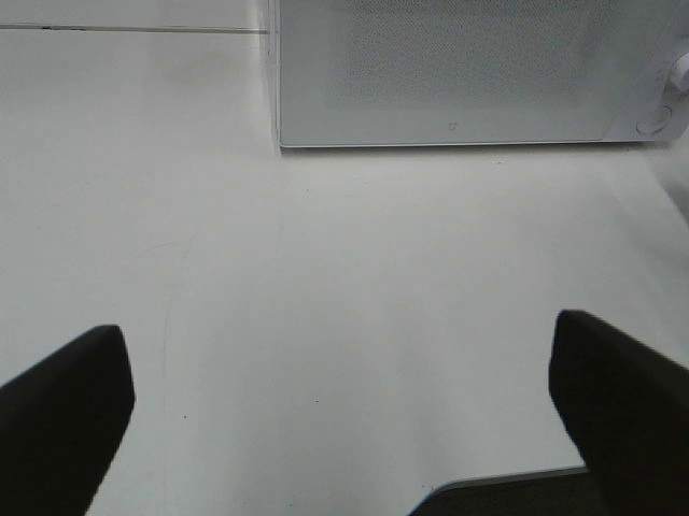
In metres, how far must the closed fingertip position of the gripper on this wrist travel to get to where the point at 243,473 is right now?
0.261

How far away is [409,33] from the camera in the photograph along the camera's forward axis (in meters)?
0.451

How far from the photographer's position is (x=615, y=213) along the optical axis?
0.528m

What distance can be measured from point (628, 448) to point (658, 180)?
0.559 meters

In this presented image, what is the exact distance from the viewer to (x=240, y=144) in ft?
1.798

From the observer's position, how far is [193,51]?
652 millimetres

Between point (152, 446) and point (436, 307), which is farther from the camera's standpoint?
point (436, 307)

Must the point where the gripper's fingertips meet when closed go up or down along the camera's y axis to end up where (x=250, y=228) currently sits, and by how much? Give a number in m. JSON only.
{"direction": "up", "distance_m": 0.037}

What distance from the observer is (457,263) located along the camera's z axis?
0.469 metres

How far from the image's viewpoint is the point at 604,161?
0.580 meters

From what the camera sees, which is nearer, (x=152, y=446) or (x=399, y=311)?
(x=152, y=446)

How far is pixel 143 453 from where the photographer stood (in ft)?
1.135

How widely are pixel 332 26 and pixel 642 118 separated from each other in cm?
35.1

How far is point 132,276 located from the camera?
432mm

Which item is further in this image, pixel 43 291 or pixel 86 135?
pixel 86 135

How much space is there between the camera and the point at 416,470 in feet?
1.159

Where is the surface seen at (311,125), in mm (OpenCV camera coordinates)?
(-30, -105, 508)

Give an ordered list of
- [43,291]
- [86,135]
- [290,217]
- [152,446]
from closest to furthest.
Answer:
1. [152,446]
2. [43,291]
3. [290,217]
4. [86,135]

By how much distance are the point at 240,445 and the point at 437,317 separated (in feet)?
0.588

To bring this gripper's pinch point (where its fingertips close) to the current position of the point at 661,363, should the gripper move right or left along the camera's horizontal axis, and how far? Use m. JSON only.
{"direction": "right", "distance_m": 0.056}

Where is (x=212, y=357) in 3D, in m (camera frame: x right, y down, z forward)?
(-0.096, 0.091, 0.393)

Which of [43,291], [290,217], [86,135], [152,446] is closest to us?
[152,446]

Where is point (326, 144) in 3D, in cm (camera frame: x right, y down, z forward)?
(-1.6, -9.0, 53.2)

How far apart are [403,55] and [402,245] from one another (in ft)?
0.548

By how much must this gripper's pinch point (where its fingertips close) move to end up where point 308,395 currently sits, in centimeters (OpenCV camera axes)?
(-2.4, 8.3, 25.9)

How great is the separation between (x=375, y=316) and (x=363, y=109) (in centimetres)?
20.1

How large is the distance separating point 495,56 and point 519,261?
186mm
